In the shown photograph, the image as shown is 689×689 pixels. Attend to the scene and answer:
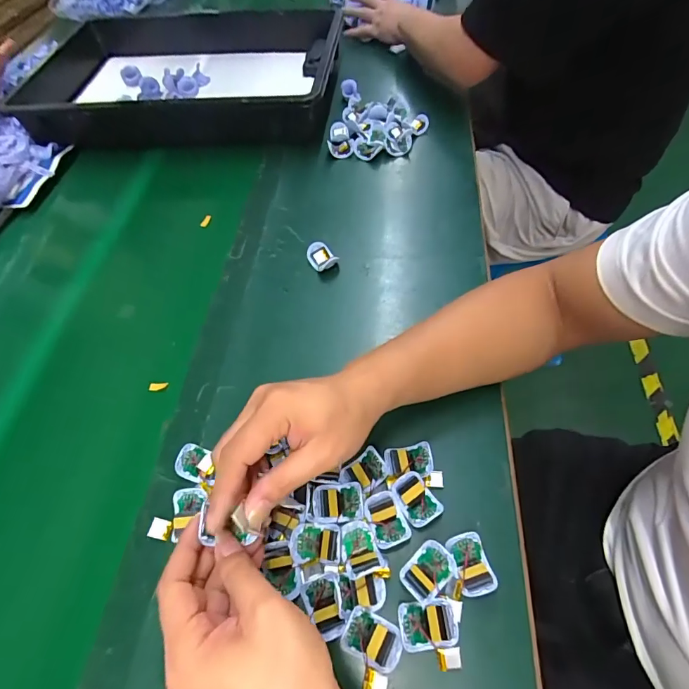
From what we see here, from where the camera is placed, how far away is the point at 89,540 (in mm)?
602

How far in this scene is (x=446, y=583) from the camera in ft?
1.044

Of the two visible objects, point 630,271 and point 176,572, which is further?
point 630,271

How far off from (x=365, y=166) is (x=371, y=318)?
30.0cm

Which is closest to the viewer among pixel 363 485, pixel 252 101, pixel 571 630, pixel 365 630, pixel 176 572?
pixel 176 572

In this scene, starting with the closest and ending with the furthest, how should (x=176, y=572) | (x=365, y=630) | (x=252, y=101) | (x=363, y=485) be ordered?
(x=176, y=572) → (x=365, y=630) → (x=363, y=485) → (x=252, y=101)

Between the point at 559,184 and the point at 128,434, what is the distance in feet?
3.054

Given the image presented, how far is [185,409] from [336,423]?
20.3cm

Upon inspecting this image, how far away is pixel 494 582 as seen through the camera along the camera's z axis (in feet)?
1.016

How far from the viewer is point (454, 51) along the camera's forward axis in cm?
68.7

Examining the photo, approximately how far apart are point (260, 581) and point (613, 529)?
36.7 centimetres

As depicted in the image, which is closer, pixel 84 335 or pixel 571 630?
pixel 571 630

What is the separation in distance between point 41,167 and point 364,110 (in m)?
0.559

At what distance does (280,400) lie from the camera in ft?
0.909

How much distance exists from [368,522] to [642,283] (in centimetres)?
28.2

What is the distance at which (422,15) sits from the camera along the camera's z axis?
0.723m

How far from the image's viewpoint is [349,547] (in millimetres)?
338

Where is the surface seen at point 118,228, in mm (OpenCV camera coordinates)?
(-420, -216, 757)

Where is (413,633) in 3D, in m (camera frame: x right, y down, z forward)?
(0.050, 0.211, 0.298)

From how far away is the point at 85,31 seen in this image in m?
0.833

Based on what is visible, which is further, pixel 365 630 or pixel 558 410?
pixel 558 410

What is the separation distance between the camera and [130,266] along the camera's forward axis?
0.773m

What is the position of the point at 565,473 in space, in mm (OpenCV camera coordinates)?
(286, 167, 528)
